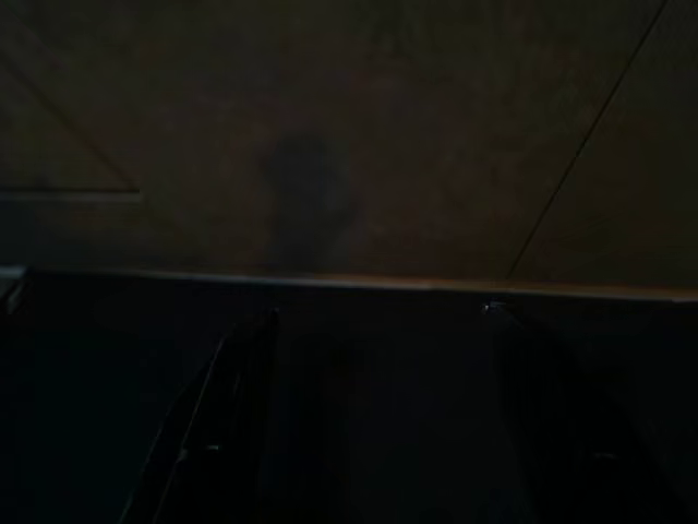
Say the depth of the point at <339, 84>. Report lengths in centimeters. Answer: 36.8
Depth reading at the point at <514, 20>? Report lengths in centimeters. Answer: 31.3
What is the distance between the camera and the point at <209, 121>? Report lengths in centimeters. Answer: 41.4
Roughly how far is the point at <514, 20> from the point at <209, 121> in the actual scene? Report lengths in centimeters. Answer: 27.2
